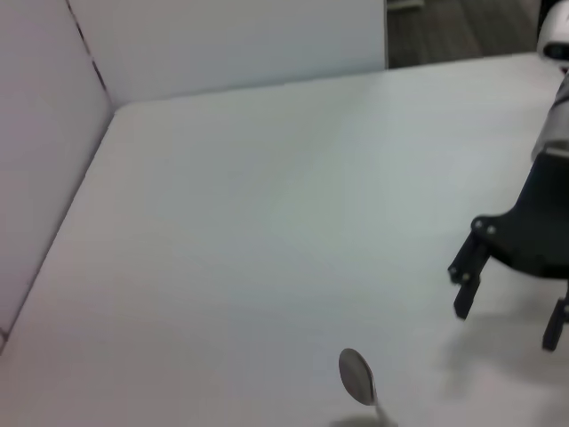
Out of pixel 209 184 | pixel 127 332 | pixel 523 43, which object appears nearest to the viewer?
pixel 127 332

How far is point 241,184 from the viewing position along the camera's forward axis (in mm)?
616

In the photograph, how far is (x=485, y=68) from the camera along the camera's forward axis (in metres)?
0.706

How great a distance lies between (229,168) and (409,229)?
0.229 meters

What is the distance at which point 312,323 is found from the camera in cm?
46.3

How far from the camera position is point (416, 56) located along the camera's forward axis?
68.47 inches

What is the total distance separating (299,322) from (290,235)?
10.6 cm

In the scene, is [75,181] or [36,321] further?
[75,181]

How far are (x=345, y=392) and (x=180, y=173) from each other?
0.344m

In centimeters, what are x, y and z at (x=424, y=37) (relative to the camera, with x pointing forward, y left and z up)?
(182.2, -48.7, 59.5)

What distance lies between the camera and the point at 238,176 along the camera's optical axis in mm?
628

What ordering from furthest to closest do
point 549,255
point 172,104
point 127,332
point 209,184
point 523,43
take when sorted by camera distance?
point 523,43 > point 172,104 > point 209,184 > point 127,332 > point 549,255

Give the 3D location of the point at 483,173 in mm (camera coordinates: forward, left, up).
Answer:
(563, -211, 43)

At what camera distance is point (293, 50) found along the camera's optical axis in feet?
2.432

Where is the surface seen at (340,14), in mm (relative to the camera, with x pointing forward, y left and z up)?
(706, -80, 261)

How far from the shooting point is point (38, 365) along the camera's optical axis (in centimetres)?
48.1

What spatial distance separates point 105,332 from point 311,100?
15.76 inches

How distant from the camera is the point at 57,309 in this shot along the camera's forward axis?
52.5 cm

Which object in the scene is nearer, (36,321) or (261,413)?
(261,413)

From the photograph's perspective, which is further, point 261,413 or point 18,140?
point 18,140

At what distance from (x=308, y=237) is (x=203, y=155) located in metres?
0.205

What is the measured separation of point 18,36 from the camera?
590 millimetres

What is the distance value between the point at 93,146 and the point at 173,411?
0.424 metres
